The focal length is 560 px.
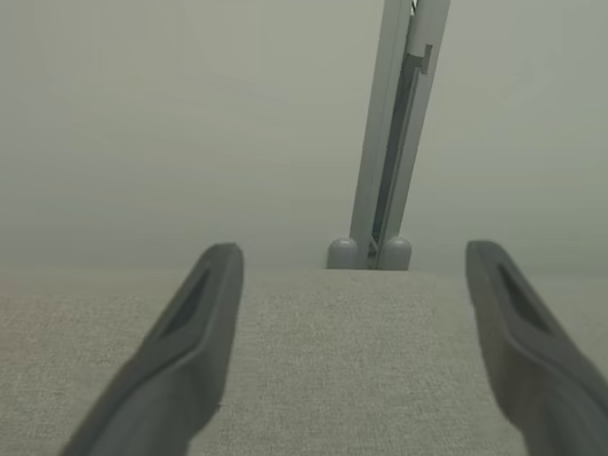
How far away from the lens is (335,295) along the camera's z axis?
0.43 m

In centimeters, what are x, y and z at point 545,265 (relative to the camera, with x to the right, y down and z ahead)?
(35.1, 5.5, 78.8)

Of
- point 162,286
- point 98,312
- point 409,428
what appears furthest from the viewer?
point 162,286

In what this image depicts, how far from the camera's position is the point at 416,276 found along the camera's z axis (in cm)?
47.1

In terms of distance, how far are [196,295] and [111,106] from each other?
60.5 cm

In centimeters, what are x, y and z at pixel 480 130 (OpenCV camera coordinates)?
(22.1, -12.2, 68.6)

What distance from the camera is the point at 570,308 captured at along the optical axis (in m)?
0.43

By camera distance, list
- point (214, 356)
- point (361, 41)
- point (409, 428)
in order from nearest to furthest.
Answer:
point (214, 356)
point (409, 428)
point (361, 41)

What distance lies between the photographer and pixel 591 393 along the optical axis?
0.07 m

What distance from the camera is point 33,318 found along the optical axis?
1.248 feet

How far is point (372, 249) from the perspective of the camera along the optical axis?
0.78 m

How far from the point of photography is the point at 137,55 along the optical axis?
62.2cm

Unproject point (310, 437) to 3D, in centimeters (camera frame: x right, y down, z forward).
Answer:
(0.3, 10.9, 29.6)

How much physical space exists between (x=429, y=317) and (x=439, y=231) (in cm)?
37.2

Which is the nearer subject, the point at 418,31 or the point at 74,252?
the point at 418,31

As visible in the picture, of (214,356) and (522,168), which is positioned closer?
(214,356)

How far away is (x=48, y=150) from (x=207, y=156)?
178 millimetres

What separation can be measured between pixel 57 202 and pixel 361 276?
1.399 feet

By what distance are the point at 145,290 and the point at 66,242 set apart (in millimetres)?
364

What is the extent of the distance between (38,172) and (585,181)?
688mm

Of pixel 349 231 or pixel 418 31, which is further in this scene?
pixel 349 231

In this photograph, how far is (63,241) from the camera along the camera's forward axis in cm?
73.6

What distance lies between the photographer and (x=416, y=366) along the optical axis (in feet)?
1.15
